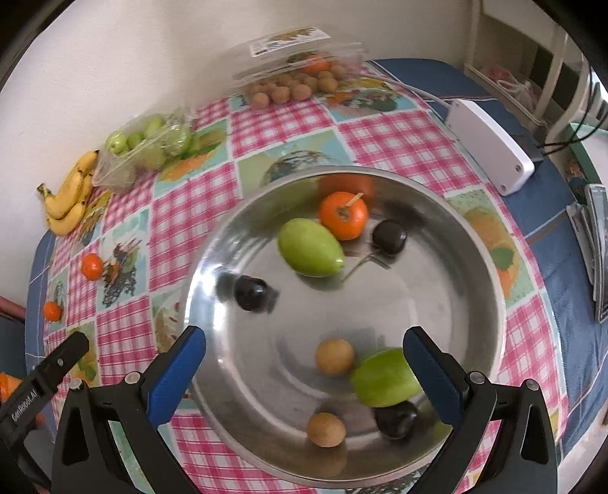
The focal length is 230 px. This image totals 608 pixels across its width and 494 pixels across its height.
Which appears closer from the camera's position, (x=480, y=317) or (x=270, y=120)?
(x=480, y=317)

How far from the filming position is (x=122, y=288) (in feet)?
0.718

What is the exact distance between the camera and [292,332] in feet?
0.557

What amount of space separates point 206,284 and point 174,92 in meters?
0.365

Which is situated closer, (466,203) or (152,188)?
(466,203)

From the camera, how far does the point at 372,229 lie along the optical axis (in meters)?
0.183

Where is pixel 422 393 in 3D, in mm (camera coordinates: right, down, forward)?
(87, 96, 133)

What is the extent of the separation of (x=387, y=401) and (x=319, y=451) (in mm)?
65

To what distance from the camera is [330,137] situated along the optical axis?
228mm

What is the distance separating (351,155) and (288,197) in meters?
0.088

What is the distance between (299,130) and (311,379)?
0.251 m

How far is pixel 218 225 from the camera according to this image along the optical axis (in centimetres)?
17.5

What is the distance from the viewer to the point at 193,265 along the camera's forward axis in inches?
6.62

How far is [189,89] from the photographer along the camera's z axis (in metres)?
0.287

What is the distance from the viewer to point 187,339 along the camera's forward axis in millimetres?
90

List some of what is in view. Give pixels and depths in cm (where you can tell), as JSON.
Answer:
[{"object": "steel bowl", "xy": [475, 243], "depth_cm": 13.2}, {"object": "white box", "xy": [490, 146]}, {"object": "green fruit", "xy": [310, 247], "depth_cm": 15.2}, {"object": "tangerine", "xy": [343, 216], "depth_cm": 16.1}]

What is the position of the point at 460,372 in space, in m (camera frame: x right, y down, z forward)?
(0.057, 0.040, 0.063)

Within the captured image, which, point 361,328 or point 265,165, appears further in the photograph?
point 265,165
